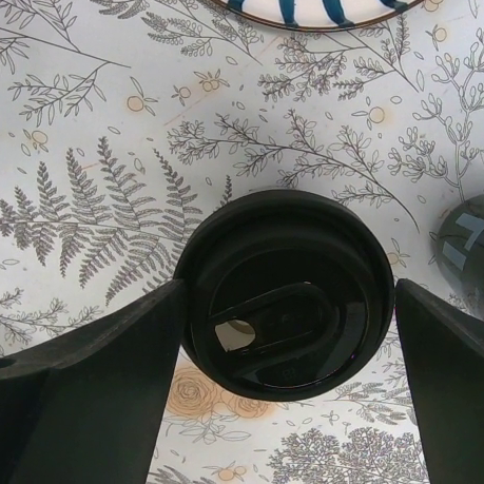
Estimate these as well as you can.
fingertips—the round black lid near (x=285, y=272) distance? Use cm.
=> Approx. 0.7 cm
